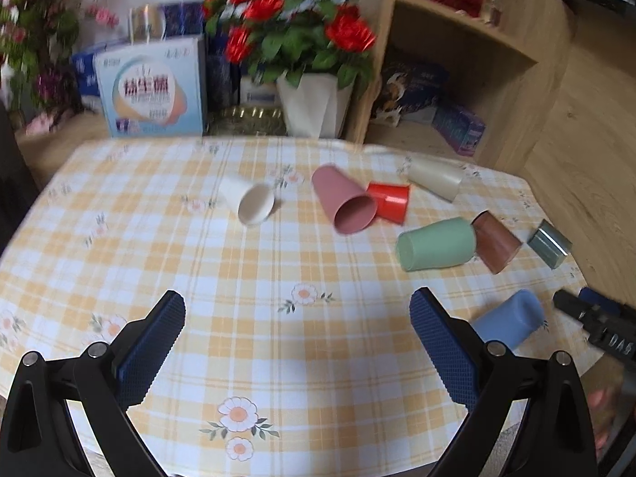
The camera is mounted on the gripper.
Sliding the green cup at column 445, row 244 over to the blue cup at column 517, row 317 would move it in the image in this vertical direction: down.
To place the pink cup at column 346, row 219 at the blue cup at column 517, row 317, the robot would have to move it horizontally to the right in the image.
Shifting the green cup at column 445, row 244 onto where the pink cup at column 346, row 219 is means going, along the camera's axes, 4.8 in left, 1.3 in up and 3.4 in forward.
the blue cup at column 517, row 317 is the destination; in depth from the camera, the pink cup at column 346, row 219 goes closer
